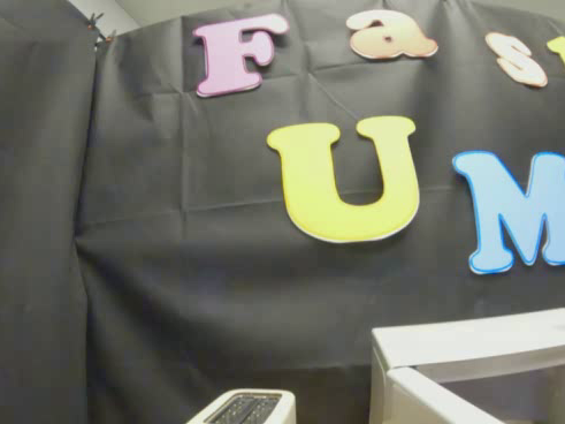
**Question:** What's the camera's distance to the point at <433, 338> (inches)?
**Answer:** 21.2in

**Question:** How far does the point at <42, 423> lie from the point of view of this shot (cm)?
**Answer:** 51.8cm

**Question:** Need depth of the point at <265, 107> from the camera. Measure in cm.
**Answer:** 94.6cm

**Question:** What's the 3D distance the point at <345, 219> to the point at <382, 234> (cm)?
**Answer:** 9.0cm

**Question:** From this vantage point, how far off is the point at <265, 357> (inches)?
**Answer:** 29.1in

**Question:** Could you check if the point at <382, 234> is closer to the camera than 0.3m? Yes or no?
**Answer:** no

